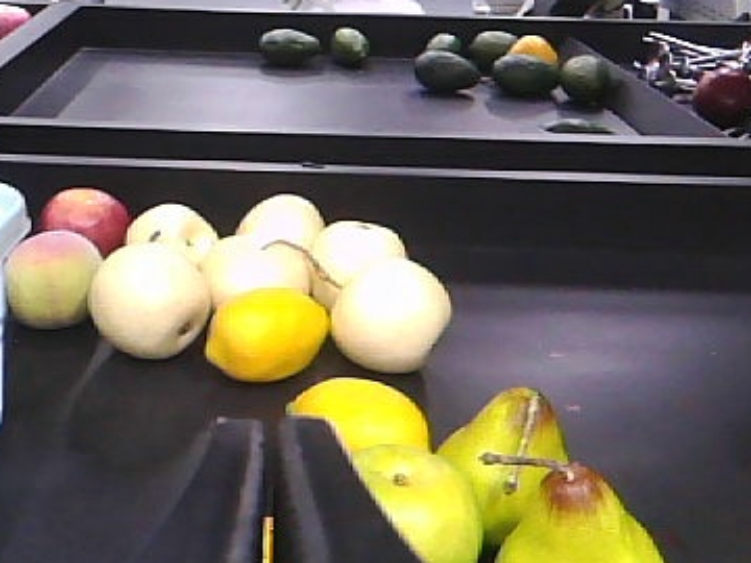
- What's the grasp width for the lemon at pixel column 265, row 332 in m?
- Approximately 0.081 m
